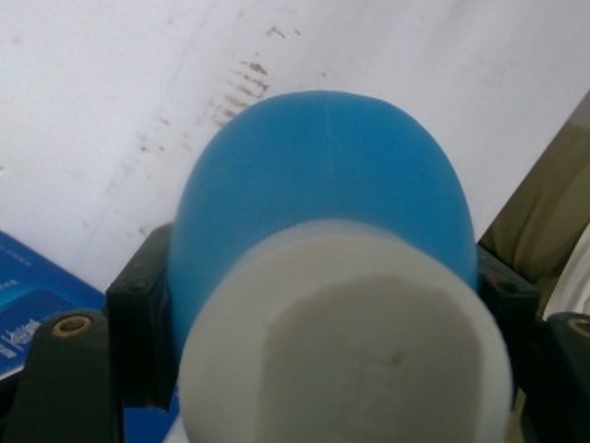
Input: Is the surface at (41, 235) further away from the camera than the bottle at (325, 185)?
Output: Yes.
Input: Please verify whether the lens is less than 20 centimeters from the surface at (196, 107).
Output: No.
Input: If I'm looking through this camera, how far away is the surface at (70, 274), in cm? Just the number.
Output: 37.3
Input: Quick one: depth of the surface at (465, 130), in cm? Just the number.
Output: 34.1
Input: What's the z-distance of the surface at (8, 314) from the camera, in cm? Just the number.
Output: 28.3
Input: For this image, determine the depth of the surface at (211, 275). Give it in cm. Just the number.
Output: 7.3
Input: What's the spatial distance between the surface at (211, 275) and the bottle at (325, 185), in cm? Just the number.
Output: 2.7
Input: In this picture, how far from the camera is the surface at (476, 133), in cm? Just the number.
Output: 34.1
